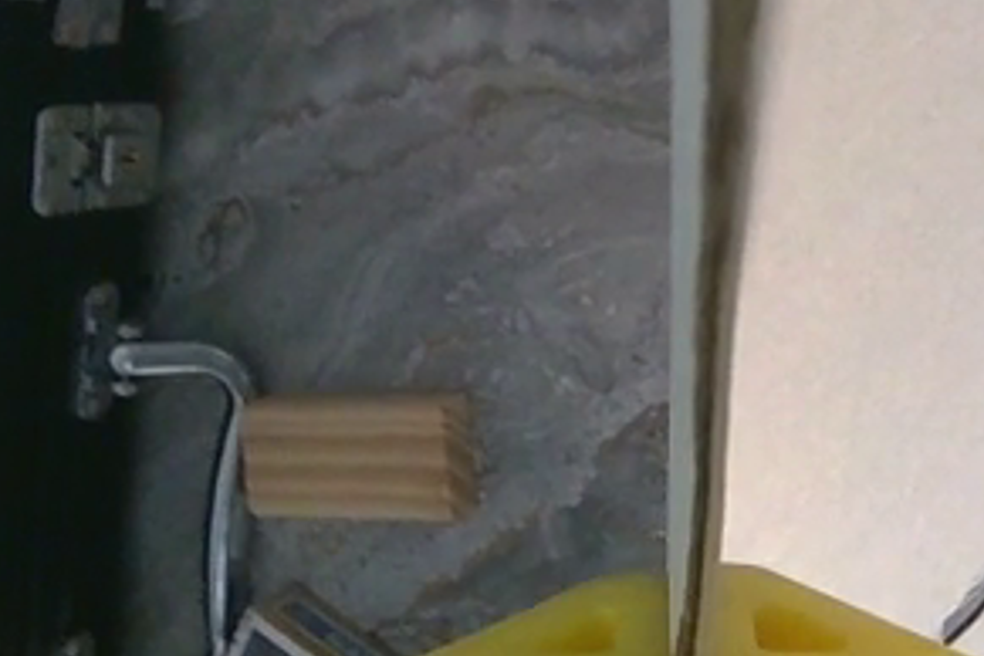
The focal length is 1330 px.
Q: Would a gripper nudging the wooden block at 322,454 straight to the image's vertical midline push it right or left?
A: right
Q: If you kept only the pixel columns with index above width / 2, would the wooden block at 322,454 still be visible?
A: no
